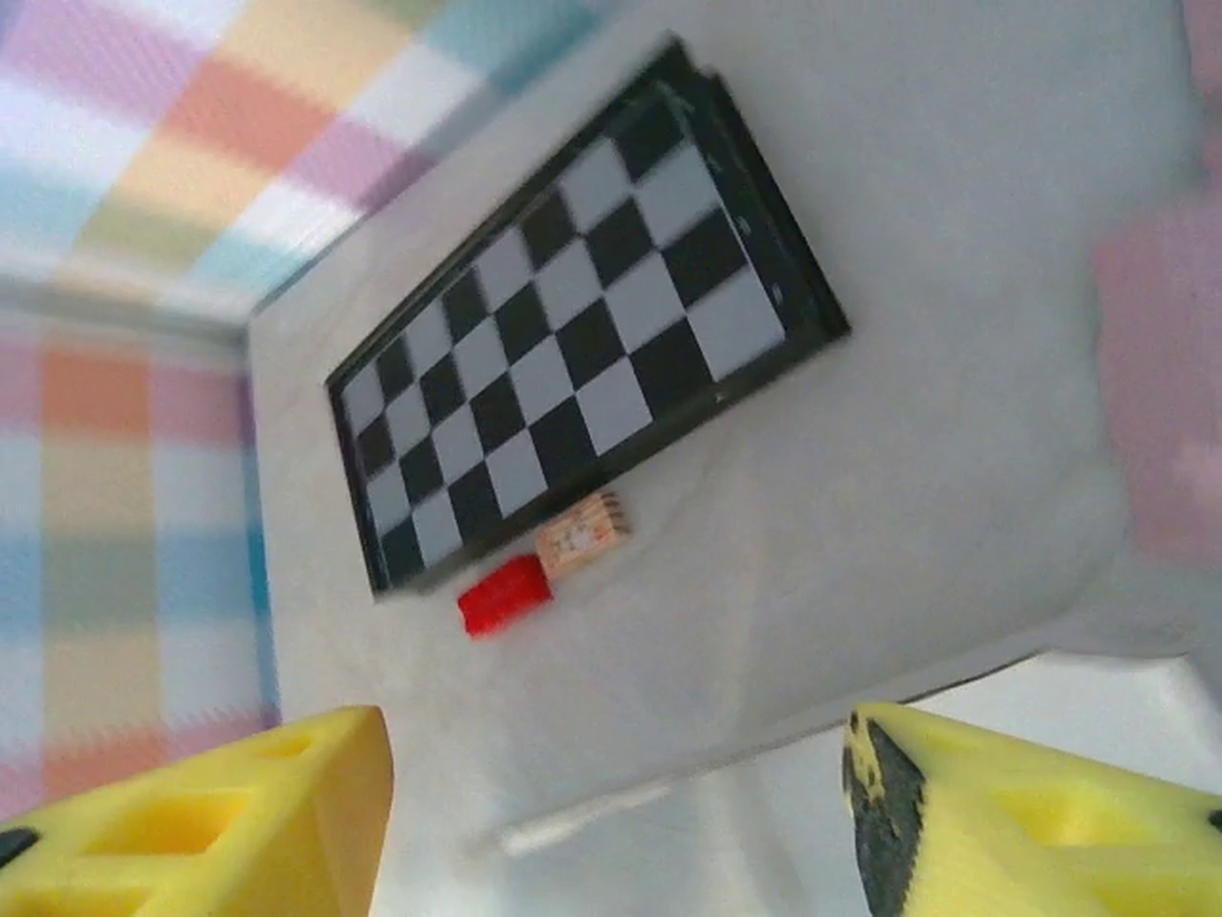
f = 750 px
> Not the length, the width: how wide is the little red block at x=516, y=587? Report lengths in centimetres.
roughly 3 cm
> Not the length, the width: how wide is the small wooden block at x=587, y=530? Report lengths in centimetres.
roughly 3 cm
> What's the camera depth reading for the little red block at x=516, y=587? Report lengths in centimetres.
46 cm or so.
